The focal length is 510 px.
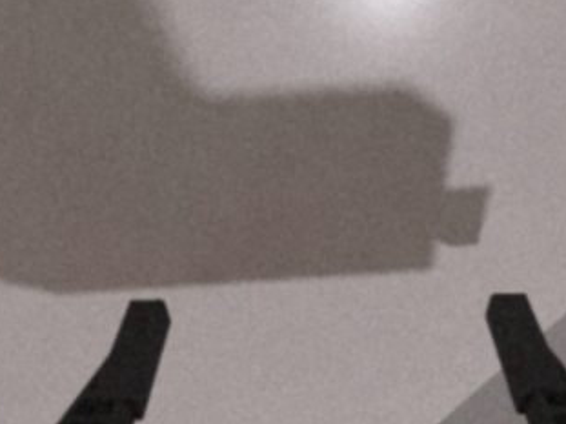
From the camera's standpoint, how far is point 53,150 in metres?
0.15

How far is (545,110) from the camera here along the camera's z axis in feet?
0.46

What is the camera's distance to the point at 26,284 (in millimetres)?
180

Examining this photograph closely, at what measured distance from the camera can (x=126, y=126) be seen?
5.64 inches

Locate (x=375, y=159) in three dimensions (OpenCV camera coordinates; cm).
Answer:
(2.8, -1.6, 14.9)

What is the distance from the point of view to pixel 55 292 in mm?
182

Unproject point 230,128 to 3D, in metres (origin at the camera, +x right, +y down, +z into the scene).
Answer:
(-0.014, -0.023, 0.143)

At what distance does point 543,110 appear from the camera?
139 mm

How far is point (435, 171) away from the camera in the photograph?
15.2cm

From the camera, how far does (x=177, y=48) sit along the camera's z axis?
13.0 centimetres

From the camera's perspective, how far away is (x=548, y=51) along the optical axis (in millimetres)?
129

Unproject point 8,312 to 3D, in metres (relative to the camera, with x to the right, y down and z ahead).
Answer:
(-0.097, 0.036, 0.188)
